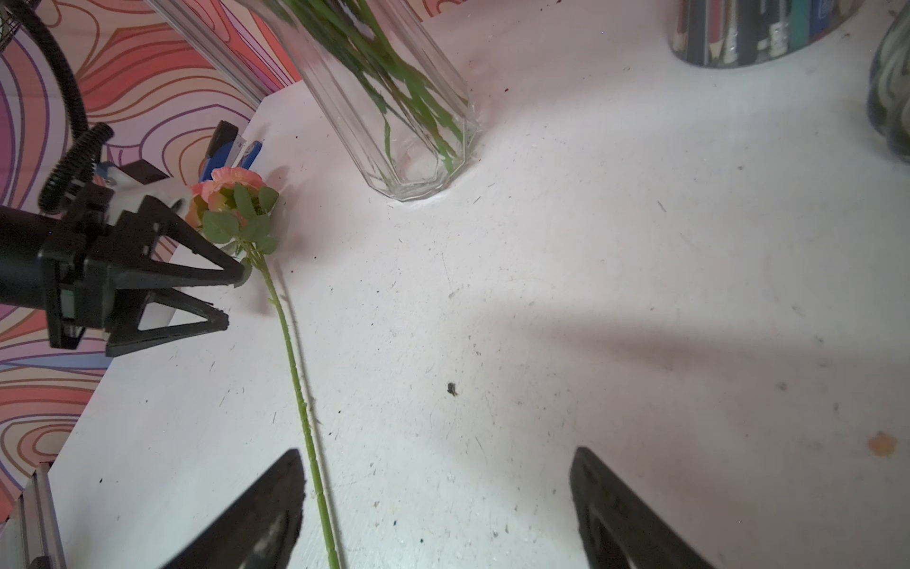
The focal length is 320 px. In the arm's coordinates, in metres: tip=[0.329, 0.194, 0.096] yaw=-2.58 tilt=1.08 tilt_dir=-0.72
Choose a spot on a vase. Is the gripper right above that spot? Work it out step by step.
Vase: at (390, 91)
Going straight down, the gripper lands at: (523, 476)
Error right in the picture ≈ -0.039 m
Error up in the picture ≈ 0.212 m
Picture right, in the arm's axes = (cos(yaw), sin(yaw)) = (cos(-2.58), sin(-2.58)) = (-0.846, -0.533)
Picture up, in the arm's axes = (-sin(yaw), cos(yaw)) = (0.533, -0.846)
Move = error right × picture right + error up × picture up = -0.039 × (-0.846, -0.533) + 0.212 × (0.533, -0.846) = (0.146, -0.159) m
Target = tip + move = (0.329, 0.194) + (0.146, -0.159) = (0.475, 0.035) m
Length of the move = √(0.146² + (-0.159)²) = 0.216 m
Lined up (within 0.02 m)? 0.216 ≥ 0.02, so no
